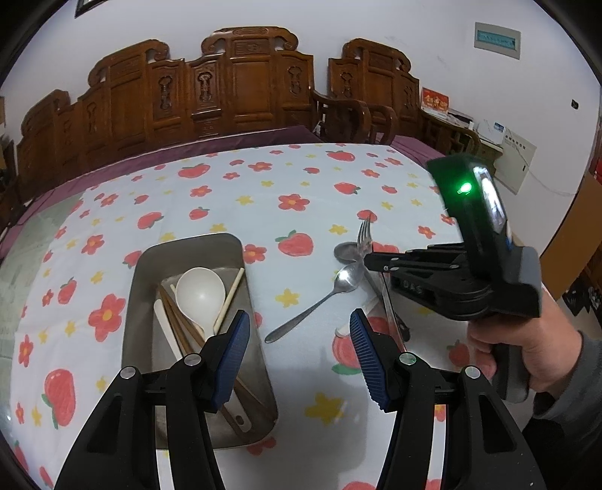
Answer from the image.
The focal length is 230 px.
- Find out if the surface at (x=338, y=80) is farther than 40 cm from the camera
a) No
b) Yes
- b) Yes
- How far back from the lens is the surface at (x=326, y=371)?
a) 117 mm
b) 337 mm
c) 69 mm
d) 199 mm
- d) 199 mm
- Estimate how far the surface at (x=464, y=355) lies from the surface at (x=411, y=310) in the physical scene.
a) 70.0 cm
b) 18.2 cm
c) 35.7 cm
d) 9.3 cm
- d) 9.3 cm
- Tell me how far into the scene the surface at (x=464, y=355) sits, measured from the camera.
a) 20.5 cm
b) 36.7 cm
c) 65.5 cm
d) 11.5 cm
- a) 20.5 cm
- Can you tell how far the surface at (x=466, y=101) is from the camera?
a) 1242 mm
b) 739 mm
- a) 1242 mm
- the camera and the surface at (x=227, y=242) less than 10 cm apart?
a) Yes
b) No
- b) No
